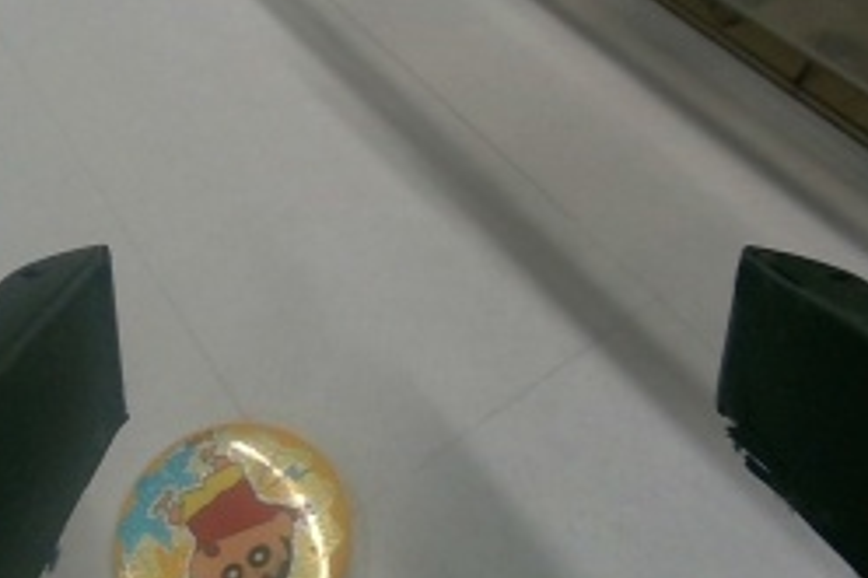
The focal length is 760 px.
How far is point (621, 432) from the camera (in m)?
0.156
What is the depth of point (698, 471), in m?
0.151
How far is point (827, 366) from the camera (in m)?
0.078
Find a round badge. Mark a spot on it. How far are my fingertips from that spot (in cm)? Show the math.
Where the fingertips would meet: at (412, 289), depth ≈ 11.2 cm
Round badge: at (232, 534), depth ≈ 13.9 cm
Forward = object depth - fingertip depth = 13.9 - 11.2 = 2.7 cm
Right of the fingertips ≈ -3.1 cm
Down from the fingertips ≈ 4.6 cm
Straight-line distance = sqrt(forward^2 + right^2 + down^2) = sqrt(2.7^2 + (-3.1)^2 + 4.6^2) = 6.2 cm
